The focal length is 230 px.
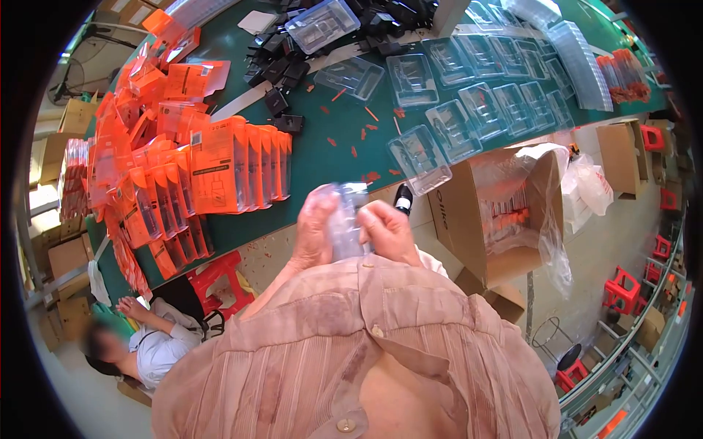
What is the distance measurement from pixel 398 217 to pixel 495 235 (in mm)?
760

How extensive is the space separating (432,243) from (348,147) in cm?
103.5

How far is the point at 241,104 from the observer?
1.320 feet

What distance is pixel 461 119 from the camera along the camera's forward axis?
394 millimetres

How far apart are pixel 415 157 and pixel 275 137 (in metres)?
0.270

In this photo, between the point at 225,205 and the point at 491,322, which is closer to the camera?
the point at 491,322

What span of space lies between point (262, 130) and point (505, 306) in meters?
1.364

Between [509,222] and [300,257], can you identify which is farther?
[509,222]

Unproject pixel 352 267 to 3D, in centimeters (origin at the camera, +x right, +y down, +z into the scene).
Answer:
(-0.8, 3.8, 22.8)

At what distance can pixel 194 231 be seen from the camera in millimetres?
454

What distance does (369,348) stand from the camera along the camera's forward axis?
0.153 metres

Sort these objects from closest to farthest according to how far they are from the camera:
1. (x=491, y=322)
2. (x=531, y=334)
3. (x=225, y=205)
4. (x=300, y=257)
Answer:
(x=491, y=322)
(x=225, y=205)
(x=300, y=257)
(x=531, y=334)

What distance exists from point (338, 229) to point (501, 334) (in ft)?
0.889

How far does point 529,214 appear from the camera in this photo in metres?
0.803

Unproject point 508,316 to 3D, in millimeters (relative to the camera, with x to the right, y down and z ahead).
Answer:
(885, 514, 1052)

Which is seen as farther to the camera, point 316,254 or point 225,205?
point 316,254

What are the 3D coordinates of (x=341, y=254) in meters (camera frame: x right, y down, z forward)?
(-0.030, 0.038, 0.353)

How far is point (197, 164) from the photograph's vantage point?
0.249 m

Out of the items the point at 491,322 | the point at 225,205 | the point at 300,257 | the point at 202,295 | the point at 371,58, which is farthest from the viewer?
the point at 202,295

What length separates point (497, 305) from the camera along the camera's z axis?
1026mm

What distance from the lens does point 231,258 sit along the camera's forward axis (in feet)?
4.418

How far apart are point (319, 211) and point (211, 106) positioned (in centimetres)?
45.0

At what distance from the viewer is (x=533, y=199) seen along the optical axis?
2.411 feet
